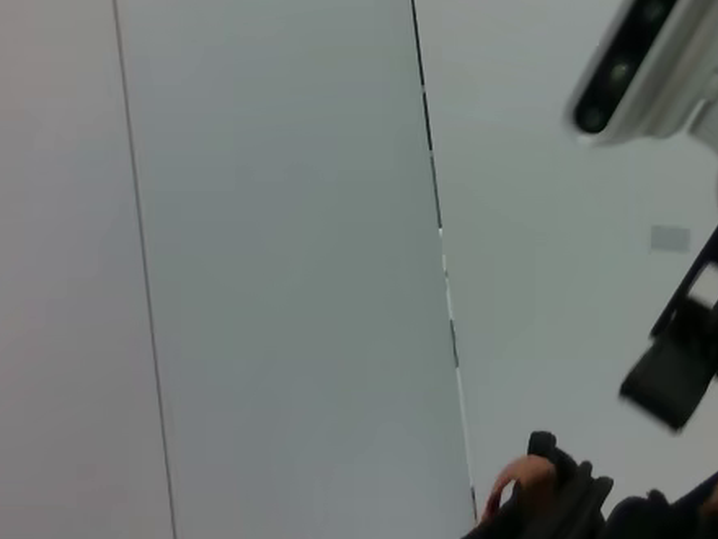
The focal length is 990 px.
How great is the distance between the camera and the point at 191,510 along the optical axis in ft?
1.843

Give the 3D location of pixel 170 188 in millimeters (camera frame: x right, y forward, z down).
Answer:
(-108, 565, -46)

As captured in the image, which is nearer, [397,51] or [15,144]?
[15,144]

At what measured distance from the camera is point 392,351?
78.2cm

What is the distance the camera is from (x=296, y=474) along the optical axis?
2.144 feet

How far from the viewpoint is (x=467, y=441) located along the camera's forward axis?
35.11 inches

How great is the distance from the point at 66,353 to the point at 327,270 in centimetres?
25.5

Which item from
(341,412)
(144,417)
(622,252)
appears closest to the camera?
(144,417)

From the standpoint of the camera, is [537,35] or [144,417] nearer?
[144,417]

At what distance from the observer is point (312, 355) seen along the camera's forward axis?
682 mm

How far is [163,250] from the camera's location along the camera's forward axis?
0.557m

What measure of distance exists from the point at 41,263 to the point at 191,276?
0.368ft

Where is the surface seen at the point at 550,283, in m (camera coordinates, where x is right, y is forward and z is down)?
(0.161, 0.846, 0.011)

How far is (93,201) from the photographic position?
1.681 ft

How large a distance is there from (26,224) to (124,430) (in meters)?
0.121

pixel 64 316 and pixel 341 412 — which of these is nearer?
pixel 64 316

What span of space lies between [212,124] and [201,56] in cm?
4.2

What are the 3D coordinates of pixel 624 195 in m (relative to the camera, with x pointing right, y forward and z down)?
(0.214, 0.812, -0.060)

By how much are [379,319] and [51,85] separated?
34.8cm

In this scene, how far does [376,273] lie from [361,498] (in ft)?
0.554

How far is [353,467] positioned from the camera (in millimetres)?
716

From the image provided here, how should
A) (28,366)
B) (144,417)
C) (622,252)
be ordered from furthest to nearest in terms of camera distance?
(622,252) > (144,417) > (28,366)

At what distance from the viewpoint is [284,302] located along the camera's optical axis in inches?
25.88
